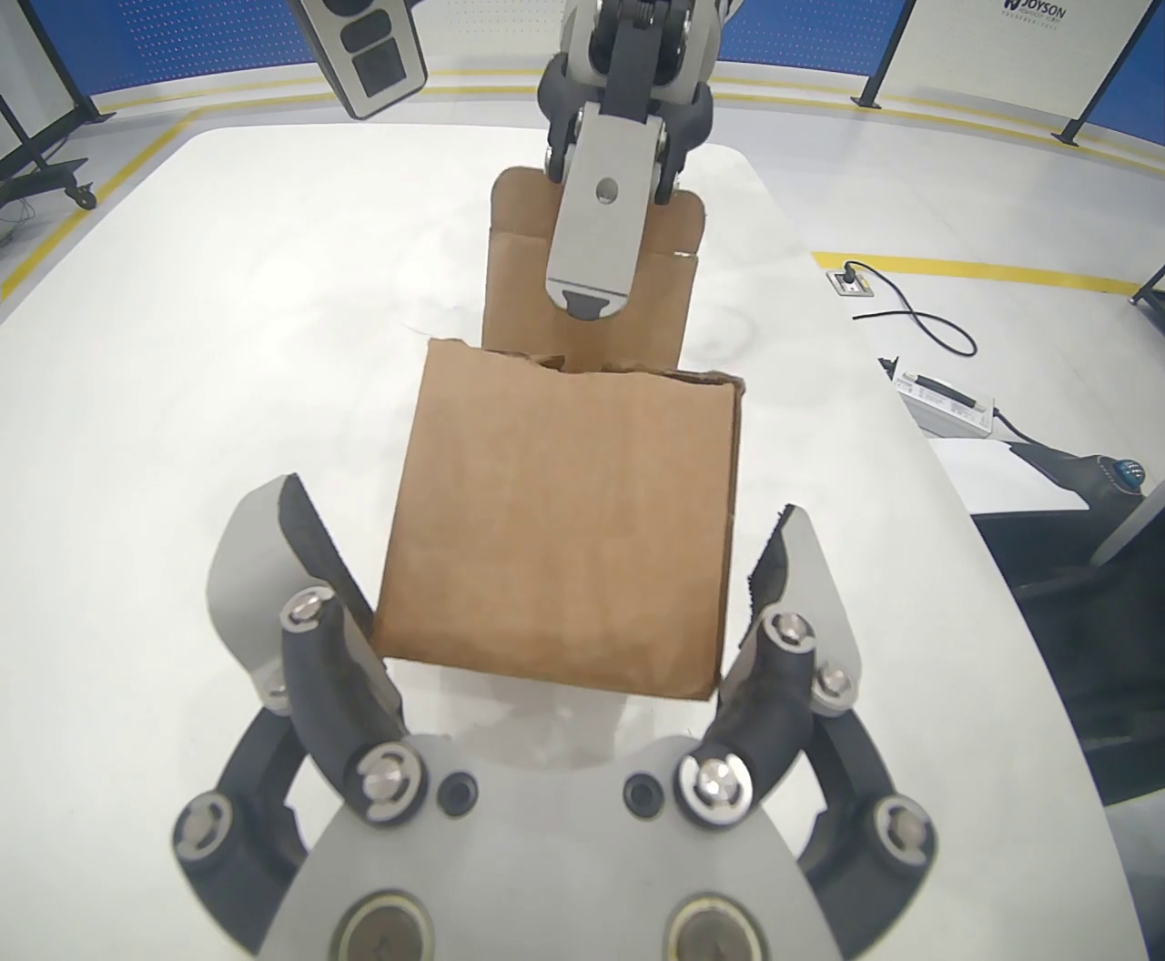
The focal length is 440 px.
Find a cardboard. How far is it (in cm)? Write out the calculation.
Location: (560, 541)
Edge pixels: (397, 498), (730, 540)
Apparent size = sqrt((730 - 397)**2 + (540 - 498)**2) = 336 px
Physical size ~ 8.1 cm
Depth = focal length * physical size / apparent size = 440 * 8.1 / 336 = 10.6 cm
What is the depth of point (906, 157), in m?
1.96
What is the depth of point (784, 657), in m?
0.08
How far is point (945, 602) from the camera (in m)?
0.19
